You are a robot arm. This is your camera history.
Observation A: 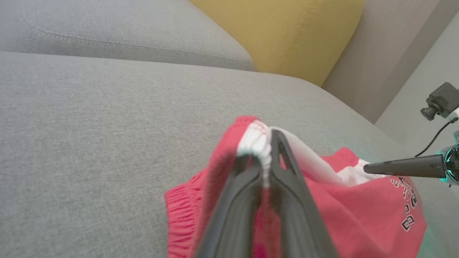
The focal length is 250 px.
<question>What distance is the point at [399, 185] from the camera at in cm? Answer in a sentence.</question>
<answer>The distance between the lens and the point at [399, 185] is 23.5 centimetres.</answer>
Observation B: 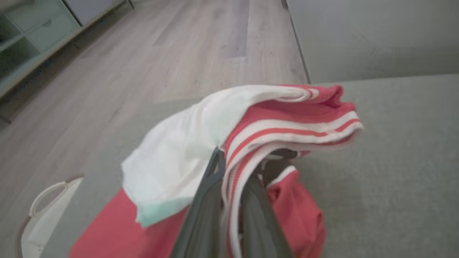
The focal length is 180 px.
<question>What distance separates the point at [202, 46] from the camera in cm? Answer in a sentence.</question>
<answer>The distance between the camera and the point at [202, 46] comes out to 117.7 centimetres.</answer>
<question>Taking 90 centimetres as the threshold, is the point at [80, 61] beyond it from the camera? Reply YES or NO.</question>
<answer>YES</answer>
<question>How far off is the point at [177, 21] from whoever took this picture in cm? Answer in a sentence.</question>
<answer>The camera sees the point at [177, 21] at a depth of 154.0 centimetres.</answer>
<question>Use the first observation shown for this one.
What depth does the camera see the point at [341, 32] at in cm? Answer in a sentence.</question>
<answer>From the lens, the point at [341, 32] is about 76.1 centimetres away.</answer>
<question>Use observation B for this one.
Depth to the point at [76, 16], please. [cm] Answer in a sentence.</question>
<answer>The z-distance from the camera to the point at [76, 16] is 142.5 centimetres.</answer>
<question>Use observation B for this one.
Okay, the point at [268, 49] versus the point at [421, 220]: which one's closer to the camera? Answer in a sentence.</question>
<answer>In the comparison between the point at [268, 49] and the point at [421, 220], the closer to the camera is the point at [421, 220].</answer>
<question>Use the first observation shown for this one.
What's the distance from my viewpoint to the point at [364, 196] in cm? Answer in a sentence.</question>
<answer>The point at [364, 196] appears at a camera distance of 19.7 centimetres.</answer>
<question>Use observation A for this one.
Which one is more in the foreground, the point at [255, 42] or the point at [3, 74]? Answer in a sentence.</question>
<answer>Between the point at [255, 42] and the point at [3, 74], the one closer to the camera is the point at [3, 74].</answer>
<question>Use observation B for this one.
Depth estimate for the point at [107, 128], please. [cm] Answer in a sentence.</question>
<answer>The distance between the lens and the point at [107, 128] is 85.2 centimetres.</answer>
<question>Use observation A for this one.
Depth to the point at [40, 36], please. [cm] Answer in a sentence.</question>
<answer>Looking through the camera, the point at [40, 36] is about 44.3 centimetres away.</answer>
